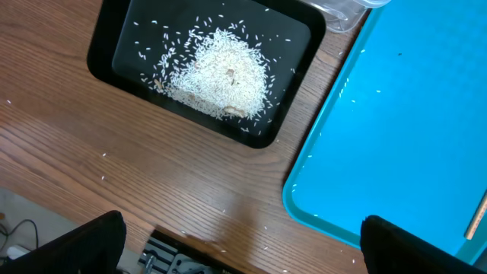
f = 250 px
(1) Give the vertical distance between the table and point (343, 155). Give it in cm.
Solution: 0.0 cm
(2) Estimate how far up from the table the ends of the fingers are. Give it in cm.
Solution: 26.9 cm
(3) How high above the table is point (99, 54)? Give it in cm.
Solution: 1.9 cm
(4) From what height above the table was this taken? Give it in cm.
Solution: 35.6 cm
